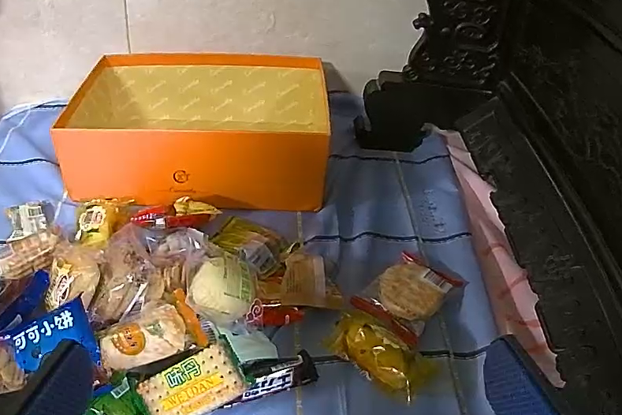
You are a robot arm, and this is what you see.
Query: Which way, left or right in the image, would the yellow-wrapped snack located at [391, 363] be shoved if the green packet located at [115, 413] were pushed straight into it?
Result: Right.
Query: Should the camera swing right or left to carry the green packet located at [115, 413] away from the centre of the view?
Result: Right.
